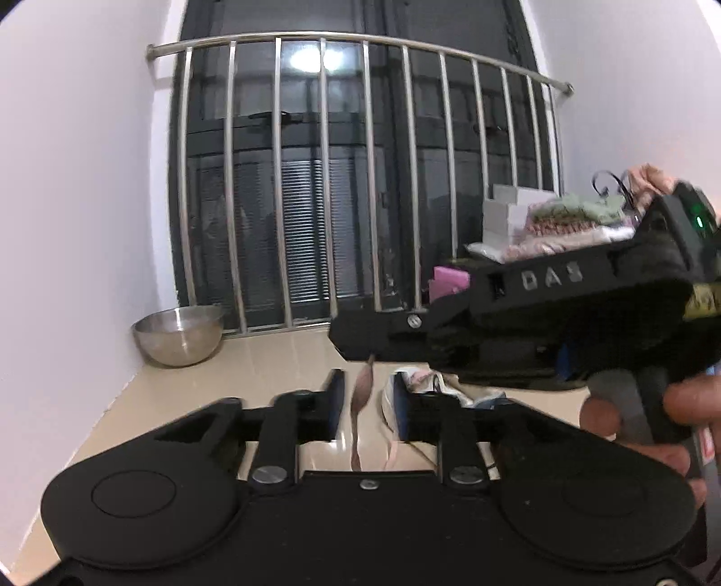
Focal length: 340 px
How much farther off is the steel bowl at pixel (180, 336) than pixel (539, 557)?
55.7 cm
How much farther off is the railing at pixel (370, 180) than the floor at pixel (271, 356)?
16.5 cm
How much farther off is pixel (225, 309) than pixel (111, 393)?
35.9 cm
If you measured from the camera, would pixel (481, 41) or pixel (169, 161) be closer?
pixel (169, 161)
